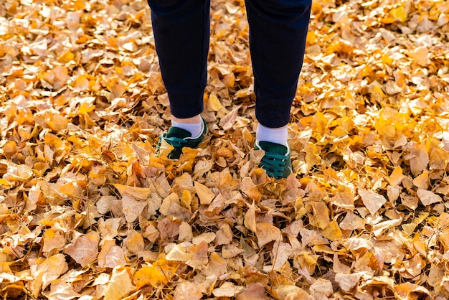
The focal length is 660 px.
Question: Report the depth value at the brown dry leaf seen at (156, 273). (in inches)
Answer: 54.3 in.

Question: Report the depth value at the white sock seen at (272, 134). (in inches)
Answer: 62.7 in.

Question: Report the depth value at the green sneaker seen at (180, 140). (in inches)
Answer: 64.4 in.

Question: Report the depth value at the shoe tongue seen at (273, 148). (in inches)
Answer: 62.7 in.

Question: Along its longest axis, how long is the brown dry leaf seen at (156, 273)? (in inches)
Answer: 4.0 in.

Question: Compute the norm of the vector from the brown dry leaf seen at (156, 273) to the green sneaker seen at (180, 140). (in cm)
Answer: 38.4 cm.

